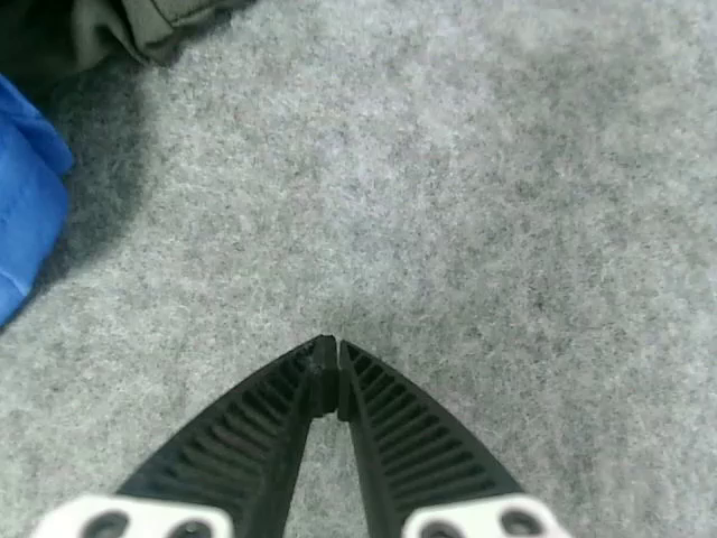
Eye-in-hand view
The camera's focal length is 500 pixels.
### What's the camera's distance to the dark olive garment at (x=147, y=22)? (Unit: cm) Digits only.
13.7

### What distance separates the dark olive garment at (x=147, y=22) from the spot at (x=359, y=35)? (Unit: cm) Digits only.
5.8

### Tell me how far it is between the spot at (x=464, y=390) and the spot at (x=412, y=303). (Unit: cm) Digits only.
2.8

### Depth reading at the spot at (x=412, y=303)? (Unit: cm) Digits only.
14.0

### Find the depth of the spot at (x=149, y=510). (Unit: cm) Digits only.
7.0

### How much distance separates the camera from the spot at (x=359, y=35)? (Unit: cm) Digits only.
14.7

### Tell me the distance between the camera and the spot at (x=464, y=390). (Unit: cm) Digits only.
13.9

